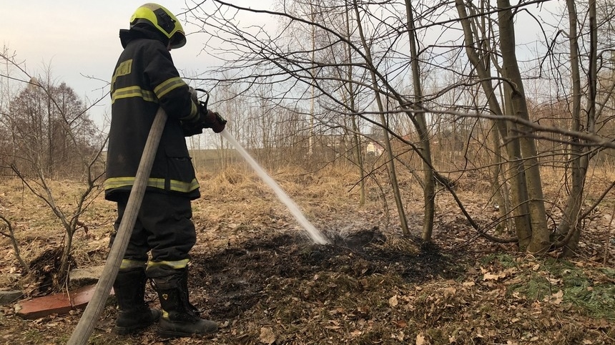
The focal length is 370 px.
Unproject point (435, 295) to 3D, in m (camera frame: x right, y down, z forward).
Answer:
(0.99, 0.96, 2.88)

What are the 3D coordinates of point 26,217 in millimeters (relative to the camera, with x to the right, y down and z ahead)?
(-5167, 834, 6797)

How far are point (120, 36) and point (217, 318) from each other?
2295mm

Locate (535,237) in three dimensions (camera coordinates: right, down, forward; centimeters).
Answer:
(226, 64, 368)

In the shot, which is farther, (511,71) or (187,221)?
(511,71)

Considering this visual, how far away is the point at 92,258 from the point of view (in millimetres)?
4191

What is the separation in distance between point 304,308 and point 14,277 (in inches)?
112

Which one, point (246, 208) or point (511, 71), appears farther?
point (246, 208)

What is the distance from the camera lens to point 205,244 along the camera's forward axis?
16.7 feet

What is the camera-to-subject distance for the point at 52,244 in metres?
4.86

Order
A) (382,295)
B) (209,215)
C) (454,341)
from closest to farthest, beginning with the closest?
(454,341), (382,295), (209,215)

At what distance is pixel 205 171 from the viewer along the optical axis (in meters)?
16.3

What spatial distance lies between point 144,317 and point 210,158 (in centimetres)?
1690

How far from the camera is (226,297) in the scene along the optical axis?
330 centimetres

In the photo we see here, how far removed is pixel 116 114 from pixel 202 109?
0.60 m

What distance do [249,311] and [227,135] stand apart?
1.53m

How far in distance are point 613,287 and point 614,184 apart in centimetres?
97

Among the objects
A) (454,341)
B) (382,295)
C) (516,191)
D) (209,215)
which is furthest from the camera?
(209,215)

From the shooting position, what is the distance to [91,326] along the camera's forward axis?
213 cm

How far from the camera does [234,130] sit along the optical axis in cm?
1806

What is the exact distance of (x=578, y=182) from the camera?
354 centimetres

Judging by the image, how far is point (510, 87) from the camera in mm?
3566

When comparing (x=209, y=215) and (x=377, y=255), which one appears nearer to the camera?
(x=377, y=255)
